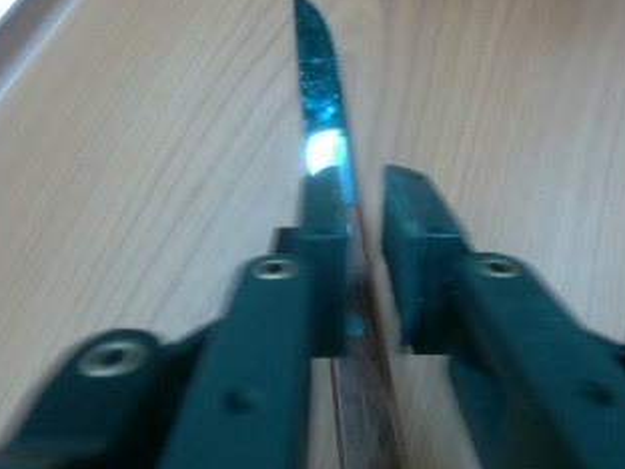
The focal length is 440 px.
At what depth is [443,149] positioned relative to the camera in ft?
0.461

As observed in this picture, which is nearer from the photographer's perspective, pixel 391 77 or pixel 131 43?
pixel 391 77

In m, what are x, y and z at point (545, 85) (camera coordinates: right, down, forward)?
(0.081, -0.052, 0.145)

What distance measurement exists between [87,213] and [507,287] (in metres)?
0.137

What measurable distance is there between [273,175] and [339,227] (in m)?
0.070

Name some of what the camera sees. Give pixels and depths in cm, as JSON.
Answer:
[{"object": "knife", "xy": [321, 95], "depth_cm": 15.0}]

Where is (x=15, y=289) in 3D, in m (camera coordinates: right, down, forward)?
(-0.094, 0.018, 0.143)

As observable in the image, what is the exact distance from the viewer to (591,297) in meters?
0.114

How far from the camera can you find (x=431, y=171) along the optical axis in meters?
0.138

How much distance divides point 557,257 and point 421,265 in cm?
6.5

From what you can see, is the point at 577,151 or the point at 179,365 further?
the point at 577,151

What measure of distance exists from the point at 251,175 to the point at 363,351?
7.7 centimetres

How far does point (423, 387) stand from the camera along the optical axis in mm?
111

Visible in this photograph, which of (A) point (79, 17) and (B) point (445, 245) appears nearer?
(B) point (445, 245)

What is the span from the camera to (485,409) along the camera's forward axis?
0.213 feet

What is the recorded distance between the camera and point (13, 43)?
7.47 inches

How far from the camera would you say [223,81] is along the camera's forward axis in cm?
16.9

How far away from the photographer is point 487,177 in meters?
0.134
